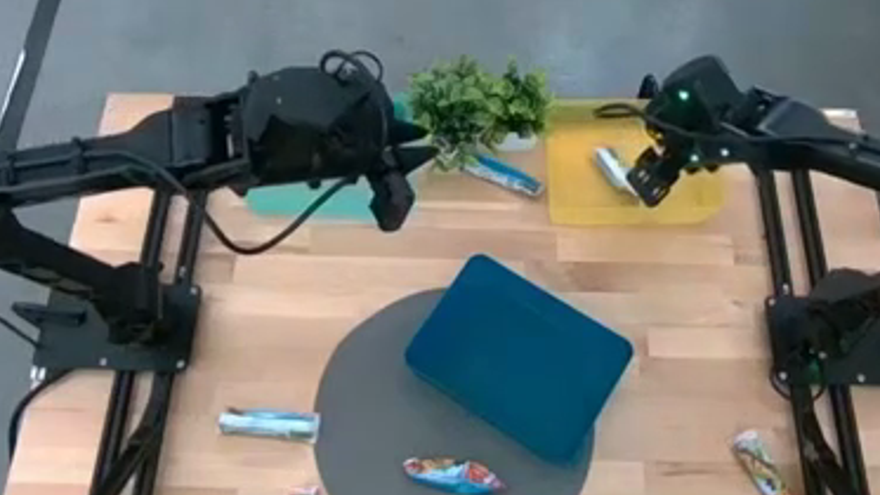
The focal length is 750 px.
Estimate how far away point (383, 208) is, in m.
0.72
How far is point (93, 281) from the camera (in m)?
0.85
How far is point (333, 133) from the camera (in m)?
0.72
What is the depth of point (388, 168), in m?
0.73
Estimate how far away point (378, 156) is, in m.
0.74
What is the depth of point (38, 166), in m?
0.65
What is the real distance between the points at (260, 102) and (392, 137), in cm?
20.4
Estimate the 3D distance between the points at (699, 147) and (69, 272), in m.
0.74
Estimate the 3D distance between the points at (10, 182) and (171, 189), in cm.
13.0
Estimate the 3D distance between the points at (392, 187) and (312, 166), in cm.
7.8
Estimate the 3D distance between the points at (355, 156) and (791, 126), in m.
0.46
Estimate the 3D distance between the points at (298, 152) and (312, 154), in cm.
3.8
